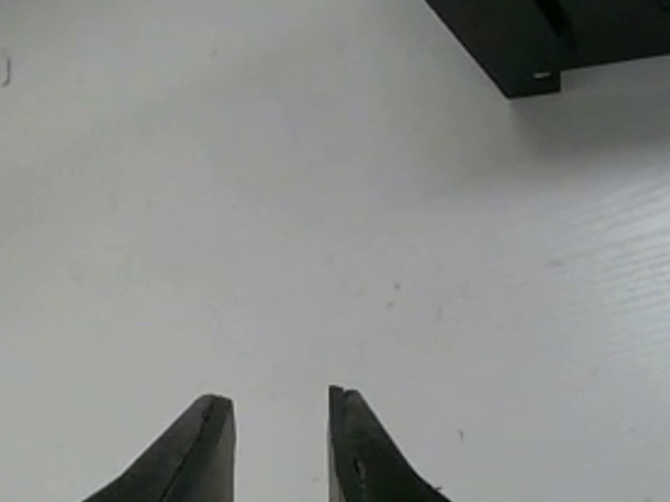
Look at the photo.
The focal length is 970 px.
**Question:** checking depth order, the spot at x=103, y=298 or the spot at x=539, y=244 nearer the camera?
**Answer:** spot at x=539, y=244

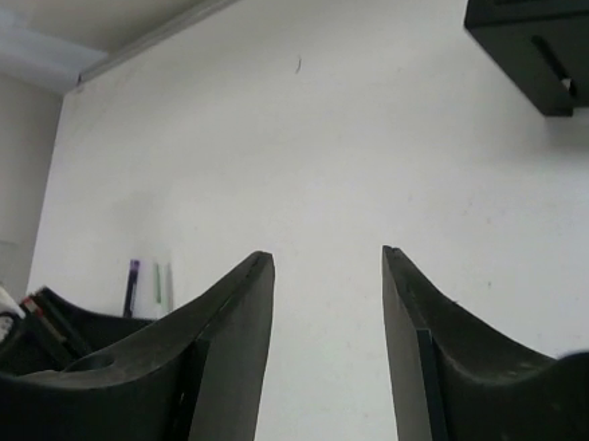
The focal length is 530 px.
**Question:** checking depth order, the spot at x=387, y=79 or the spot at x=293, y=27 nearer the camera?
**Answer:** spot at x=387, y=79

